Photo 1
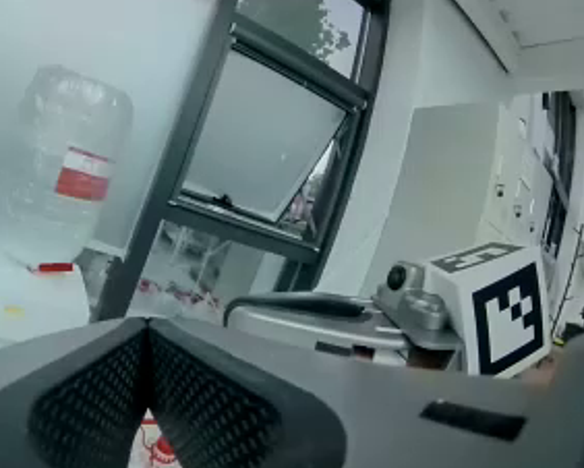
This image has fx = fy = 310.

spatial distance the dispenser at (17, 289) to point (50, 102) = 39.5 centimeters
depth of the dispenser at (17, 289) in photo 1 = 46.3 centimeters
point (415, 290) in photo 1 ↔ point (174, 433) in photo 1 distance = 17.5 centimeters
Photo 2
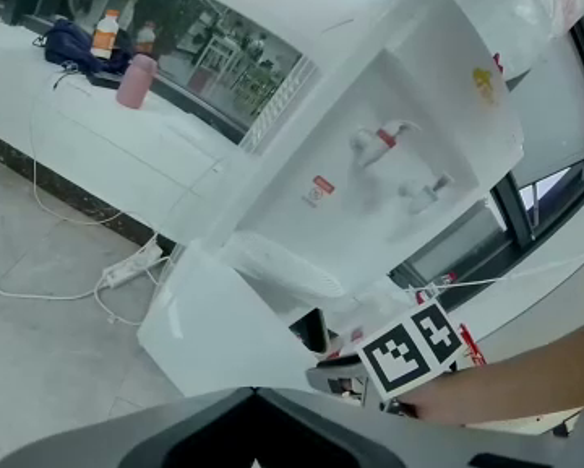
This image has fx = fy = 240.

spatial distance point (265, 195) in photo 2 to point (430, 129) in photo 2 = 23.0 centimeters
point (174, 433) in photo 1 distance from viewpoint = 9.9 centimeters
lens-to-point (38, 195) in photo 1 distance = 45.7 centimeters
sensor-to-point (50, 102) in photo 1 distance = 43.6 centimeters
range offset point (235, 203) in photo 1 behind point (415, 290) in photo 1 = 136.1 centimeters
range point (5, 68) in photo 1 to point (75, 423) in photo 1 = 131.5 centimeters
